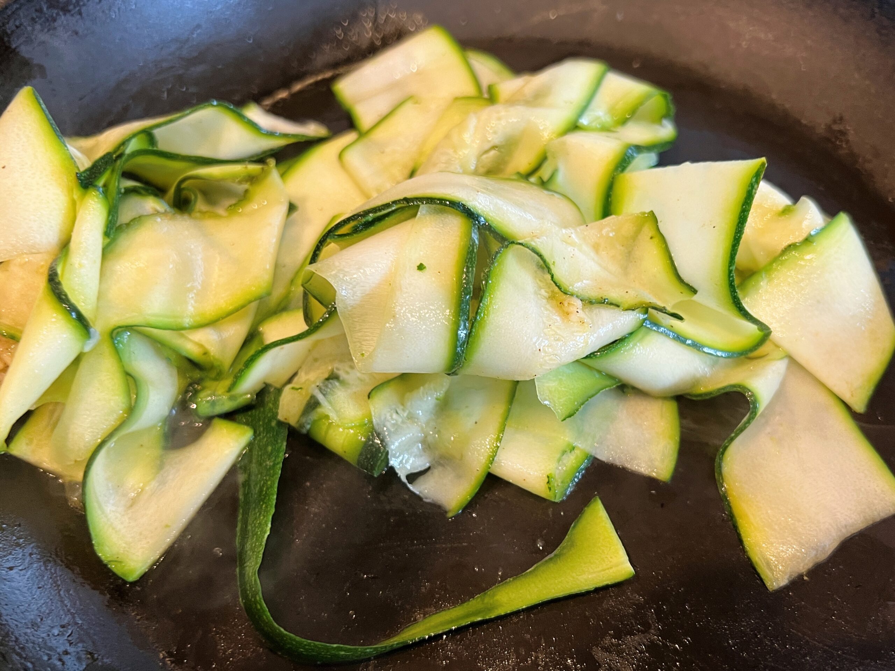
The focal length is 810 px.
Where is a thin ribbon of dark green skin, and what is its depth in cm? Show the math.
Position in the image: (428, 627)
Endpoints: (237, 522), (629, 576)
Size in the image = √((629 − 237)² + (576 − 522)²) = 396 px
True size ≈ 10.5 cm
Depth = focal length × true size / size in the image = 810 × 10.5 / 396 = 21.5 cm
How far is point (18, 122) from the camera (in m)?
0.232
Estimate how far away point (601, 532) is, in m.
0.216
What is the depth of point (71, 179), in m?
0.231
